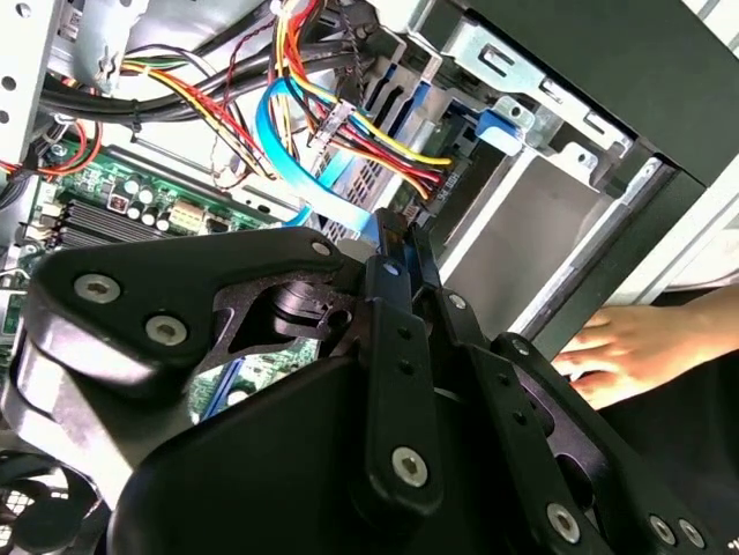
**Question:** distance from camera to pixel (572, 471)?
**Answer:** approximately 4.0 inches

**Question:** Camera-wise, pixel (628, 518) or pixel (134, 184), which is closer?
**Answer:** pixel (628, 518)

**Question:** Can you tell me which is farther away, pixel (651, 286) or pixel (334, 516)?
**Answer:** pixel (651, 286)

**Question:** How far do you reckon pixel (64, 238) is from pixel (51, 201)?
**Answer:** approximately 1.2 inches

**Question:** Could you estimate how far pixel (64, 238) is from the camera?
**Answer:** approximately 11.5 inches

